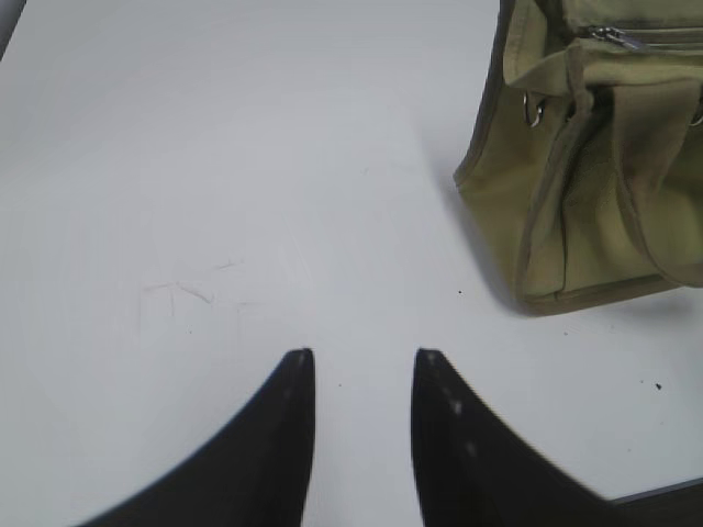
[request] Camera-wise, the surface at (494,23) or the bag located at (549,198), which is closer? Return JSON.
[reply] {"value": "bag located at (549,198)"}
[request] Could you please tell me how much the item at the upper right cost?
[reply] Sorry, the photo can't show that.
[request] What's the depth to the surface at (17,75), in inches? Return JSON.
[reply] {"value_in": 26.1}
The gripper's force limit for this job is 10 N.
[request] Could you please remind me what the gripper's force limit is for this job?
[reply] The gripper's force limit for this job is 10 N.
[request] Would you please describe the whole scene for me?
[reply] A pale, lightly scuffed surface fills most of the view, with part of an olive-green fabric bag resting at the upper right. Two dark gripper fingers reach in from the bottom edge. Nothing is held between them.
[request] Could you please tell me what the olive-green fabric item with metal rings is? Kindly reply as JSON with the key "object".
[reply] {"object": "bag"}
